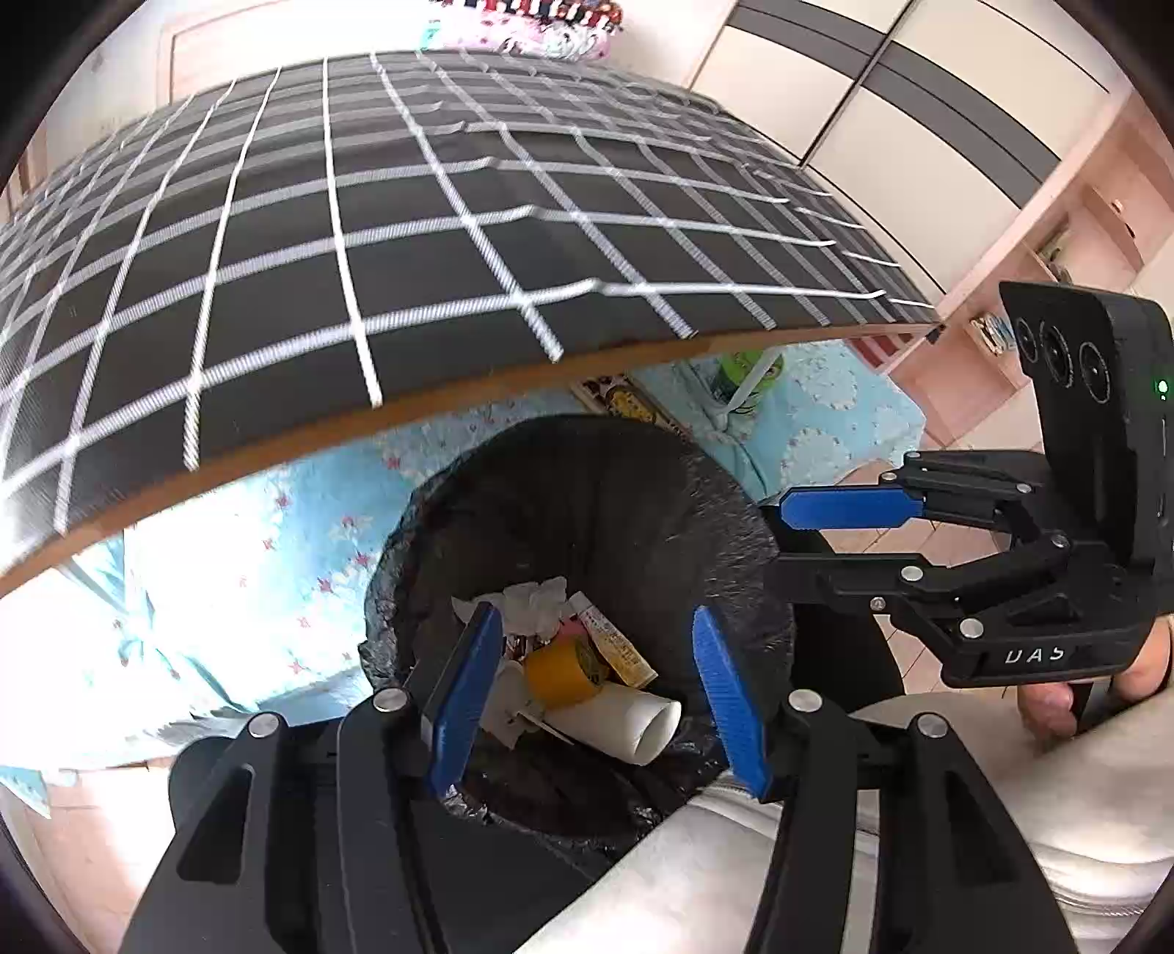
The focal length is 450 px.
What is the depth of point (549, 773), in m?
0.252
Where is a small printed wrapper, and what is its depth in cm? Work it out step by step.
Location: (621, 646)
Endpoints: (571, 596), (647, 686)
Size in pixels = √((647 − 571)² + (686 − 596)²) = 118 px
True size ≈ 9.4 cm
Distance = focal length × true size / size in pixels = 450 × 9.4 / 118 = 35.8 cm
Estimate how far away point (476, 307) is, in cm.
11.7
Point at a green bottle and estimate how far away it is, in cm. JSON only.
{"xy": [745, 371], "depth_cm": 48.1}
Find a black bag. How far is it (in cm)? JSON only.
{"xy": [588, 500], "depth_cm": 29.6}
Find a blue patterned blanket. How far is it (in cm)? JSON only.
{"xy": [221, 588], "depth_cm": 26.7}
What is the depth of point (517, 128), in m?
0.192
